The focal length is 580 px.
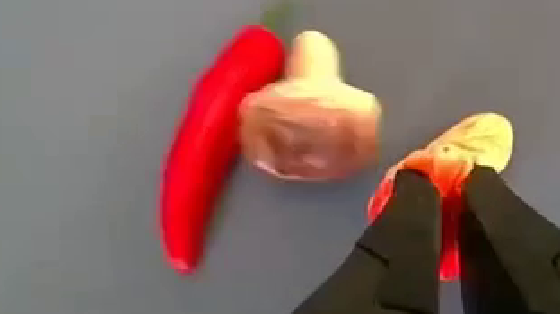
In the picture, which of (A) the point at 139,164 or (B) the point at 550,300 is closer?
(B) the point at 550,300

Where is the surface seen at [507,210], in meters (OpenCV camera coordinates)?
(0.033, 0.008, 0.082)

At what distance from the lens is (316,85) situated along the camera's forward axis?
0.378 ft

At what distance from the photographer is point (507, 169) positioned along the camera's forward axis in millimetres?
117

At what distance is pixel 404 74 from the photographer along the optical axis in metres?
0.13

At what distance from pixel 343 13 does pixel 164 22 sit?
0.154 feet

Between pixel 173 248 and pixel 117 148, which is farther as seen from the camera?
pixel 117 148

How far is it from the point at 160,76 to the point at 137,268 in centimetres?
4.6

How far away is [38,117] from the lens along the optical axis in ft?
0.51

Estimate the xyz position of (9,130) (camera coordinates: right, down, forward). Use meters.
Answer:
(-0.066, -0.007, 0.156)

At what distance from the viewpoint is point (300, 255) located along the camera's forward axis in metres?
0.12

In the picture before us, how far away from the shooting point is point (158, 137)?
14.3cm

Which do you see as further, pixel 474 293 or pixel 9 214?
pixel 9 214

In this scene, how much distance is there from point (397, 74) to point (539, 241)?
0.216ft

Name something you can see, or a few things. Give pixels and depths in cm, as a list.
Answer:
- chili (209, 142): 12.2 cm

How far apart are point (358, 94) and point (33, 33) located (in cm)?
9.8

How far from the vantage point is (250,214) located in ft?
0.43

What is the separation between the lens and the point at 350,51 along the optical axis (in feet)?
0.45
